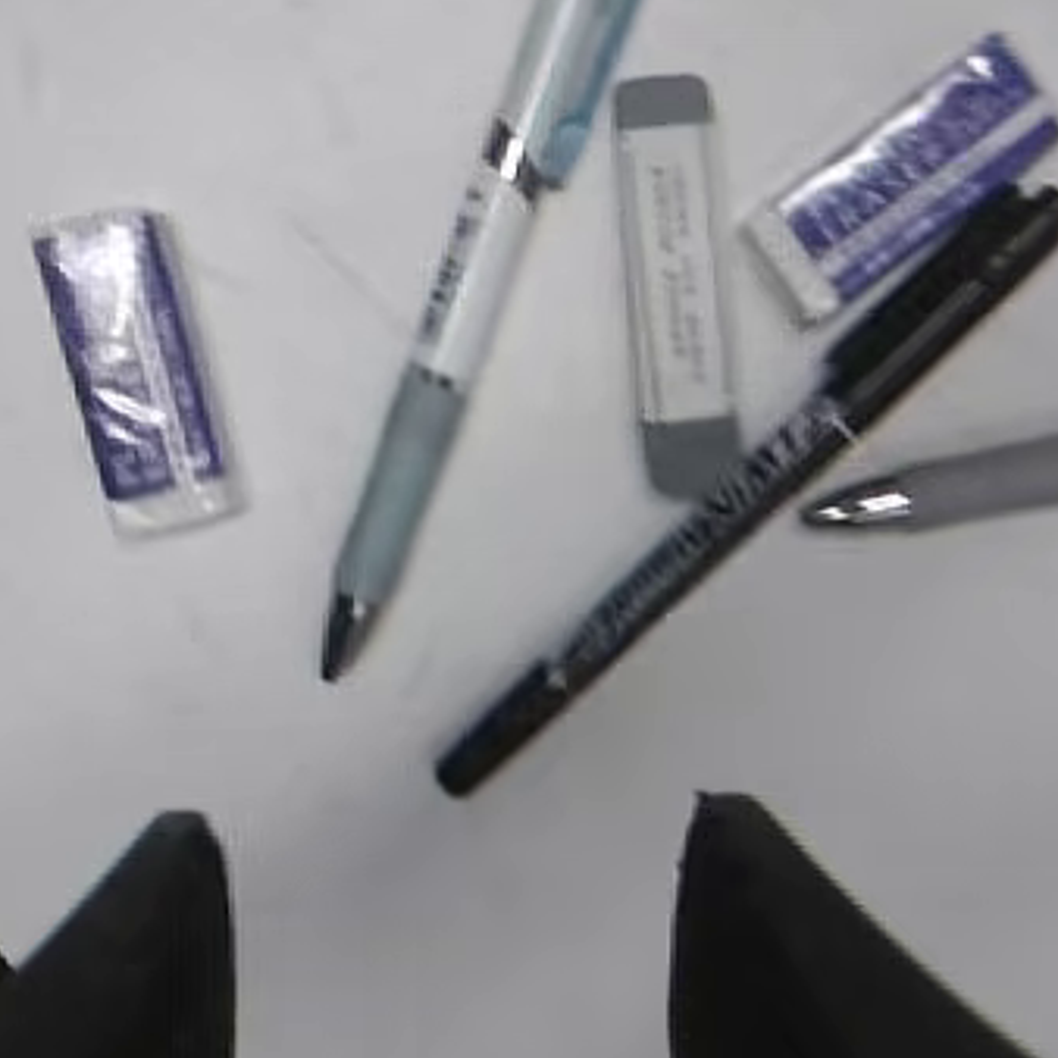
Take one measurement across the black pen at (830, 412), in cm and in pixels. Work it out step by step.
Physical size ~ 13.5 cm
Endpoints: (449, 794), (1051, 192)
Apparent size = sqrt((1051 - 449)**2 + (794 - 192)**2) = 851 px
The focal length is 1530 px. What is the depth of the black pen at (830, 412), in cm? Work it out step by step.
Depth = focal length * physical size / apparent size = 1530 * 13.5 / 851 = 24.3 cm
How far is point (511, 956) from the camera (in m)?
0.27
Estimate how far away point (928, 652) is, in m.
0.26
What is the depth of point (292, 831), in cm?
26.6
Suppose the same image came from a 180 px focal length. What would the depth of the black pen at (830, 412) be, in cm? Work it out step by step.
Depth = focal length * physical size / apparent size = 180 * 13.5 / 851 = 2.9 cm
